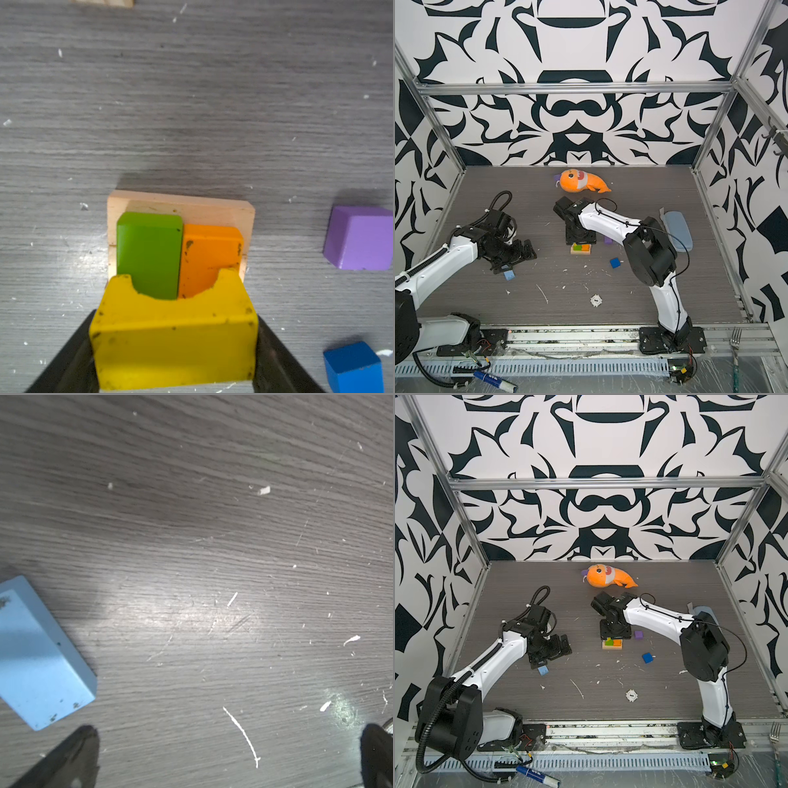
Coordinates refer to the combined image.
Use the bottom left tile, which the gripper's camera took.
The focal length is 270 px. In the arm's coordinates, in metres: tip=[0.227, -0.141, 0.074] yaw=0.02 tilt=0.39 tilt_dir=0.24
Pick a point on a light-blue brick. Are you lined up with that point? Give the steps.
Light-blue brick: pixel (12, 650)
Spot straight below the gripper: (176, 641)
Error right in the image ≈ -0.069 m
Error up in the image ≈ 0.020 m, ignoring height (the point only appears below the landing spot because of the viewpoint)
Image right, in the arm's axes = (cos(yaw), sin(yaw)) = (cos(0.02), sin(0.02)) = (1.000, 0.020)
Image up, in the arm's axes = (-sin(yaw), cos(yaw)) = (-0.020, 1.000)
Move = error right × image right + error up × image up = -0.069 × (1.000, 0.020) + 0.020 × (-0.020, 1.000) = (-0.069, 0.019) m
Goal = tip + move = (0.227, -0.141) + (-0.069, 0.019) = (0.158, -0.122) m
Distance to move = √((-0.069)² + 0.019²) = 0.072 m
Lined up (within 0.02 m)? 0.072 ≥ 0.02, so no
